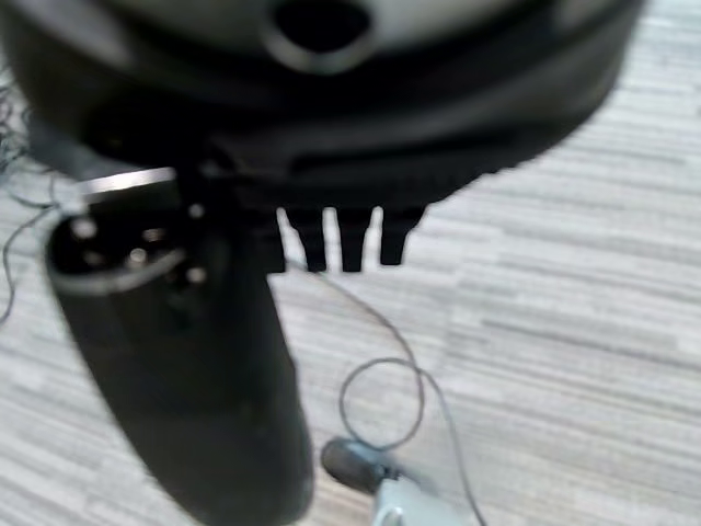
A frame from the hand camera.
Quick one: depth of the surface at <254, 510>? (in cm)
The surface at <254, 510> sits about 8.9 cm away.

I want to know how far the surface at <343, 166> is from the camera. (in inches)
Its depth is about 2.2 in.

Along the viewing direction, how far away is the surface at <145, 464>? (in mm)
The surface at <145, 464> sits about 79 mm away.

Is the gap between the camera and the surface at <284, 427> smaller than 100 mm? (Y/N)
Y

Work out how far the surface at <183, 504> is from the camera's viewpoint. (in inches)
3.4 in or so.

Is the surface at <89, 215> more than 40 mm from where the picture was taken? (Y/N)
Y

